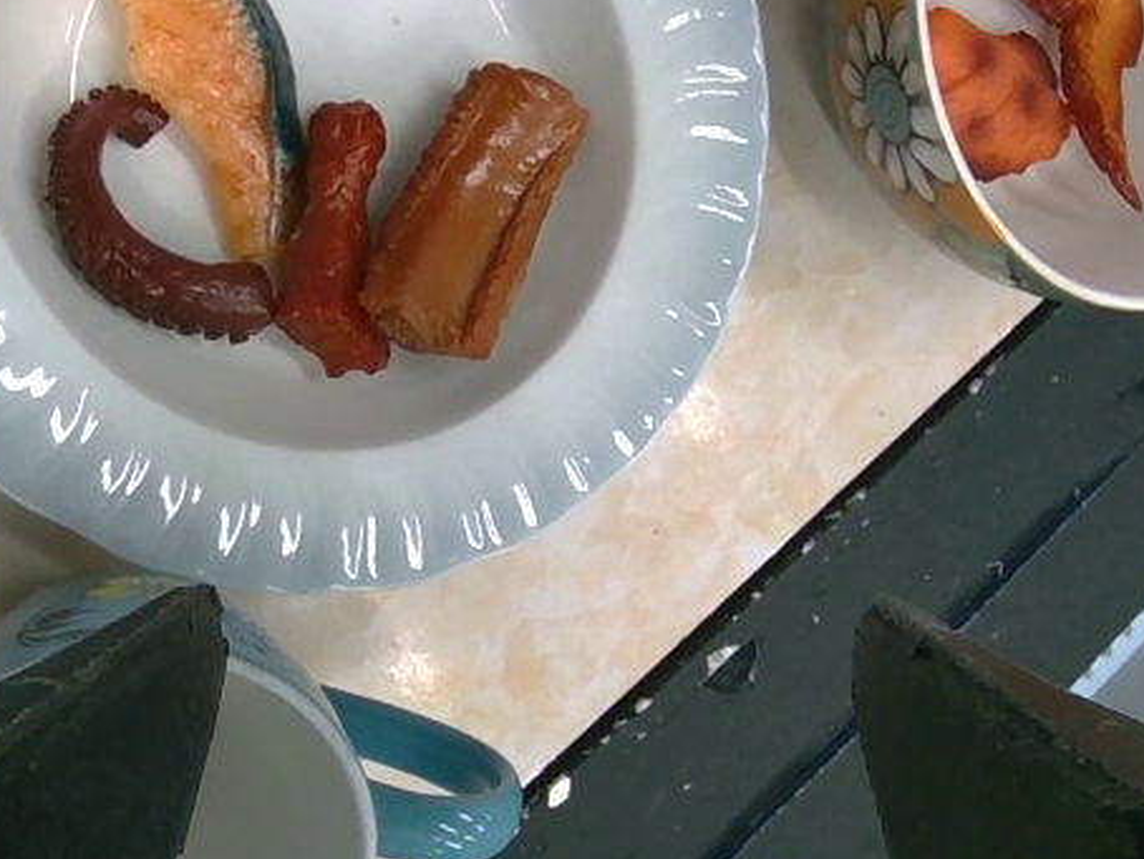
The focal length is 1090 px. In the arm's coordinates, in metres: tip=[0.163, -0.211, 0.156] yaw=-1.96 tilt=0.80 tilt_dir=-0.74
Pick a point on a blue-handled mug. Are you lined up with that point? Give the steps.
Blue-handled mug: pixel (298, 824)
Where the gripper would land if lowered straight down: (369, 507)
Gap right in the image ≈ -0.026 m
Gap up in the image ≈ -0.048 m
Image right, in the arm's axes = (cos(yaw), sin(yaw)) = (cos(-1.96), sin(-1.96)) = (-0.379, -0.925)
Image up, in the arm's axes = (-sin(yaw), cos(yaw)) = (0.925, -0.379)
Move = gap right * image right + gap up * image up = -0.026 * (-0.379, -0.925) + (-0.048) * (0.925, -0.379) = (-0.035, 0.042) m
Target = tip + move = (0.163, -0.211) + (-0.035, 0.042) = (0.128, -0.169) m
Distance to move = sqrt((-0.035)^2 + 0.042^2) = 0.055 m
Lined up (within 0.02 m)? 0.055 >= 0.02, so no
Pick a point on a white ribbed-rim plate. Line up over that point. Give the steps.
White ribbed-rim plate: pixel (253, 472)
Where the gripper would land if lowered straight down: (369, 507)
Gap right in the image ≈ -0.026 m
Gap up in the image ≈ 0.009 m
Image right, in the arm's axes = (cos(yaw), sin(yaw)) = (cos(-1.96), sin(-1.96)) = (-0.379, -0.925)
Image up, in the arm's axes = (-sin(yaw), cos(yaw)) = (0.925, -0.379)
Move = gap right * image right + gap up * image up = -0.026 * (-0.379, -0.925) + 0.009 * (0.925, -0.379) = (0.018, 0.021) m
Target = tip + move = (0.163, -0.211) + (0.018, 0.021) = (0.181, -0.190) m
Distance to move = sqrt(0.018^2 + 0.021^2) = 0.028 m
Lined up already (within 0.02 m)? 0.028 >= 0.02, so no
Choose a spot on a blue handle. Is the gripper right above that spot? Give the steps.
Blue handle: pixel (439, 830)
Where the gripper would land if lowered straight down: (369, 507)
Gap right in the image ≈ 0.003 m
Gap up in the image ≈ -0.057 m
Image right, in the arm's axes = (cos(yaw), sin(yaw)) = (cos(-1.96), sin(-1.96)) = (-0.379, -0.925)
Image up, in the arm's axes = (-sin(yaw), cos(yaw)) = (0.925, -0.379)
Move = gap right * image right + gap up * image up = 0.003 * (-0.379, -0.925) + (-0.057) * (0.925, -0.379) = (-0.054, 0.019) m
Target = tip + move = (0.163, -0.211) + (-0.054, 0.019) = (0.109, -0.192) m
Distance to move = sqrt((-0.054)^2 + 0.019^2) = 0.057 m
Lined up (within 0.02 m)? 0.057 >= 0.02, so no
